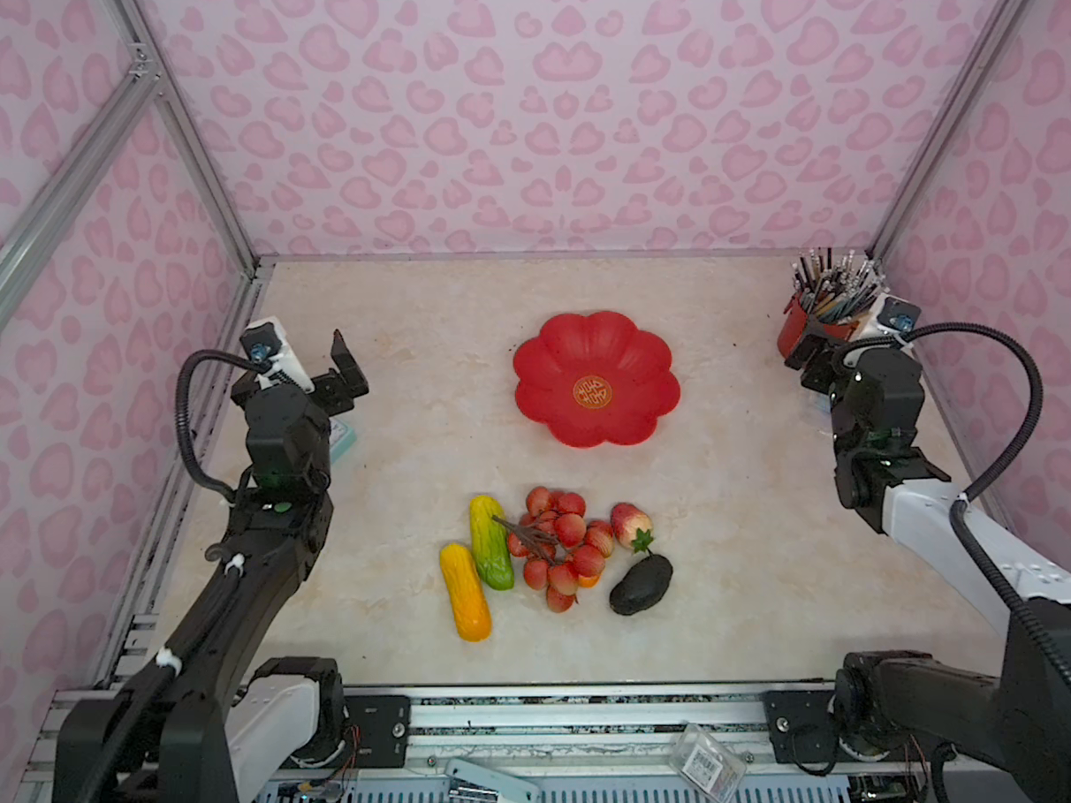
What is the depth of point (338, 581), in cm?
86.4
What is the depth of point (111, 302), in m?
0.90
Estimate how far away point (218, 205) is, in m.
1.15
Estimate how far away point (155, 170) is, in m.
0.99
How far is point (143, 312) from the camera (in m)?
0.96
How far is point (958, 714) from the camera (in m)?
0.53
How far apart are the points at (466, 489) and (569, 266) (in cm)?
46.8
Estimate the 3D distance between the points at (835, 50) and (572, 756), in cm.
99.8
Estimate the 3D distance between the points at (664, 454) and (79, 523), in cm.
78.2
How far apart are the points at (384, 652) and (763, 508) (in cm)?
53.8
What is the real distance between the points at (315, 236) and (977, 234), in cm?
111.5
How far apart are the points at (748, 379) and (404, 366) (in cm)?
56.2
